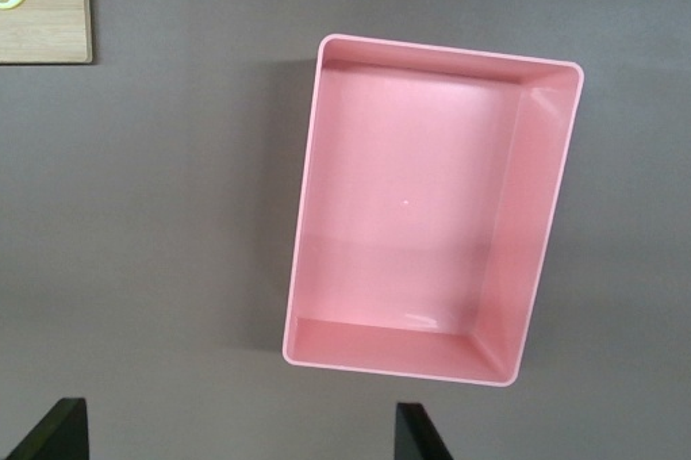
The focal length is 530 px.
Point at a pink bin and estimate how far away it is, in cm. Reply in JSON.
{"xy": [437, 145], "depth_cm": 58.4}
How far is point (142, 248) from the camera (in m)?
0.615
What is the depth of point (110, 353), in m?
0.641
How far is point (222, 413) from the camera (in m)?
0.655
